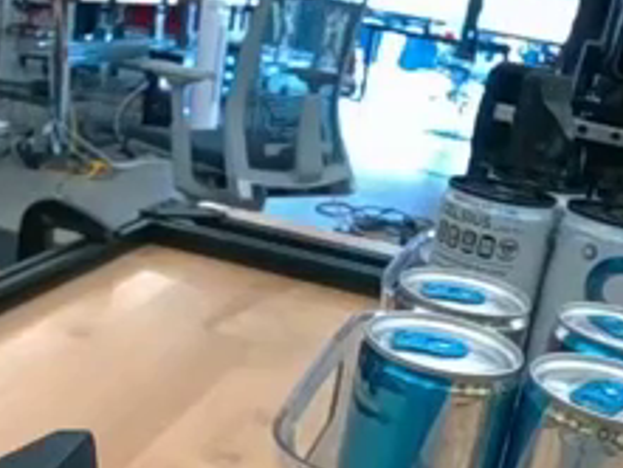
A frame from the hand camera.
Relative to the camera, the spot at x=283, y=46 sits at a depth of 94.1 inches.
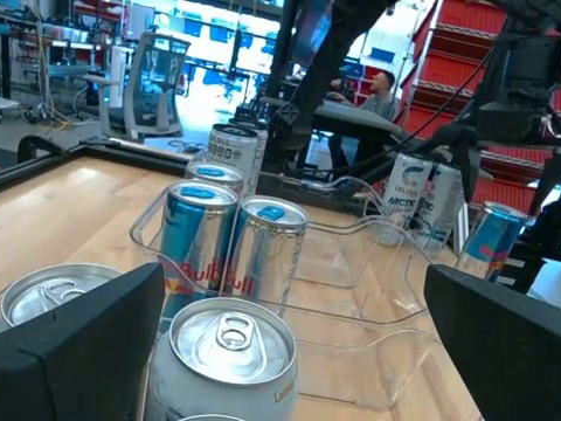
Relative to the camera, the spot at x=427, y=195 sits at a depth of 25.0 inches.
